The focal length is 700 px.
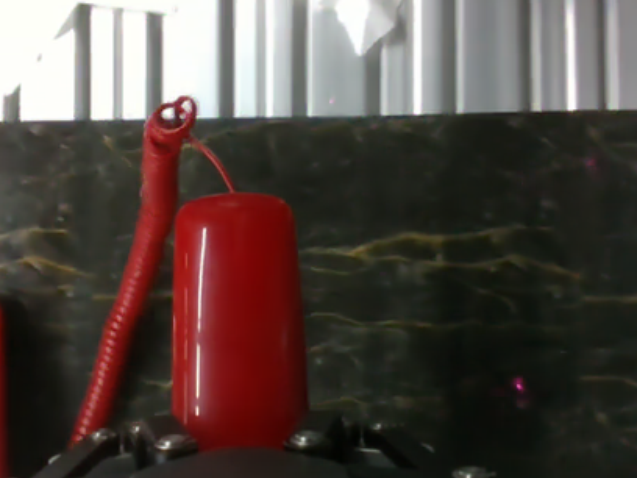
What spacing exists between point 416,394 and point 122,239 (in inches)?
6.99

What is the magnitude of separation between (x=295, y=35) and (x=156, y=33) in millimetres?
77

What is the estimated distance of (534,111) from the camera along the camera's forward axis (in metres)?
0.385

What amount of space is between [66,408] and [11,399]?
0.100 feet

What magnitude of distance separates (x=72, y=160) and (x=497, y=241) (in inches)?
9.19

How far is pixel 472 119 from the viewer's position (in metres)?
0.384

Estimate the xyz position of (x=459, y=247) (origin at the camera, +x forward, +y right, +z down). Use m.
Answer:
(0.382, 0.074, 0.004)

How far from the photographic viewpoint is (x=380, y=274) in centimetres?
38.1

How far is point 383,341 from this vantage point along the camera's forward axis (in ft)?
1.247

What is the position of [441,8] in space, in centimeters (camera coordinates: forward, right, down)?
(38.7, 6.6, -12.4)

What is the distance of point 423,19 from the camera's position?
0.386 meters

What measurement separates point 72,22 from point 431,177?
0.215 metres

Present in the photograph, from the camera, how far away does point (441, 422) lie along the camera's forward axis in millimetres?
380

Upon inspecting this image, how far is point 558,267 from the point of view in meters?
0.383

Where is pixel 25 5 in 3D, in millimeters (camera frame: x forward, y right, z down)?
(380, -163, -130)

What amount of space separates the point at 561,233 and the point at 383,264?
93 millimetres

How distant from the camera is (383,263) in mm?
381

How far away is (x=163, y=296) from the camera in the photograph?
378 mm
